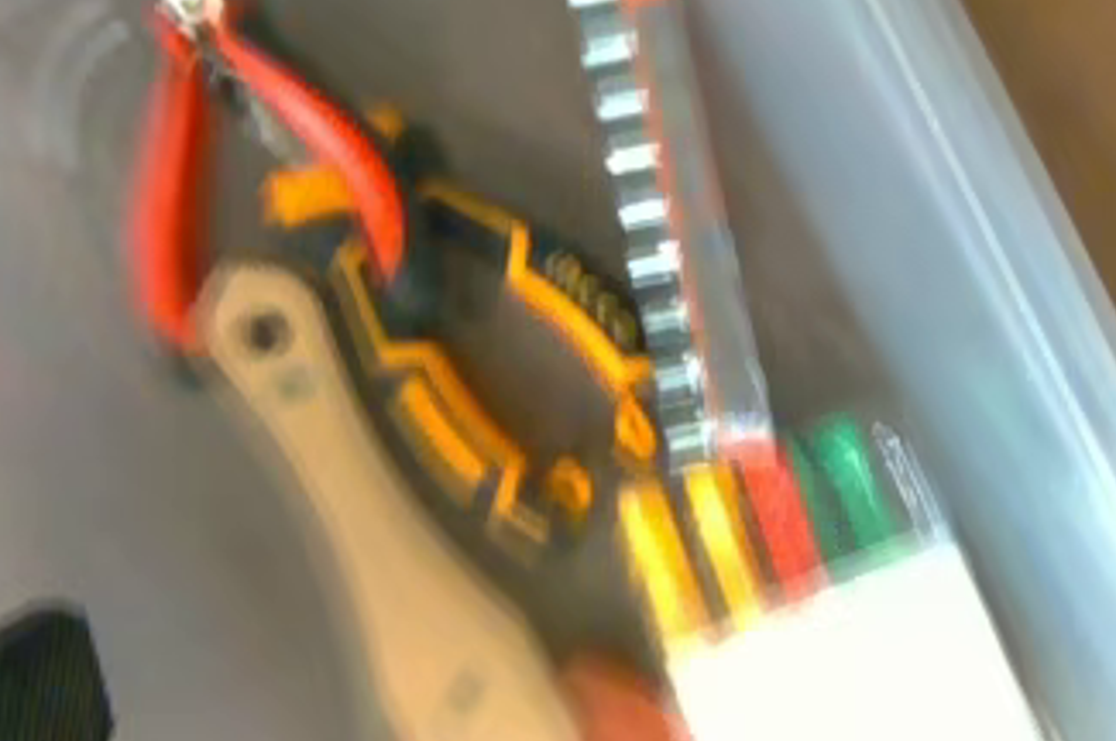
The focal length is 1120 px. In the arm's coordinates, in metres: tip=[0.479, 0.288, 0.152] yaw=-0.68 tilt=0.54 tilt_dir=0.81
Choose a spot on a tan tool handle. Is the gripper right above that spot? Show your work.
Tan tool handle: at (472, 701)
Going straight down, the gripper lands at: (592, 490)
Offset right in the image ≈ -0.025 m
Offset up in the image ≈ -0.044 m
Image right, in the arm's axes = (cos(yaw), sin(yaw)) = (cos(-0.68), sin(-0.68)) = (0.778, -0.629)
Image up, in the arm's axes = (-sin(yaw), cos(yaw)) = (0.629, 0.778)
Move = offset right * image right + offset up * image up = -0.025 * (0.778, -0.629) + (-0.044) * (0.629, 0.778) = (-0.047, -0.019) m
Goal = tip + move = (0.479, 0.288) + (-0.047, -0.019) = (0.432, 0.269) m
Length of the move = sqrt((-0.047)^2 + (-0.019)^2) = 0.051 m
Lined up (within 0.02 m)? 0.051 >= 0.02, so no
